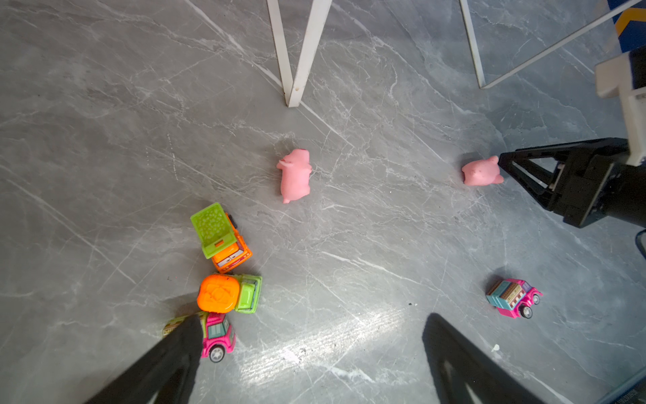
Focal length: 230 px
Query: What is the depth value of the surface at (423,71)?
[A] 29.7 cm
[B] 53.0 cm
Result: [A]
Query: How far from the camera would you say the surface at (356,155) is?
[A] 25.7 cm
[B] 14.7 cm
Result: [A]
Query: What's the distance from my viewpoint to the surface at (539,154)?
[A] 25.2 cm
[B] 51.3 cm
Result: [A]
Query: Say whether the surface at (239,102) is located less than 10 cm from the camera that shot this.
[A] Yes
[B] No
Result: [B]
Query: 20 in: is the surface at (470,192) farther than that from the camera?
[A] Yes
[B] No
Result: [B]
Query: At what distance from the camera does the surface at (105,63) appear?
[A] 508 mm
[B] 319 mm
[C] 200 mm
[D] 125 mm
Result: [C]
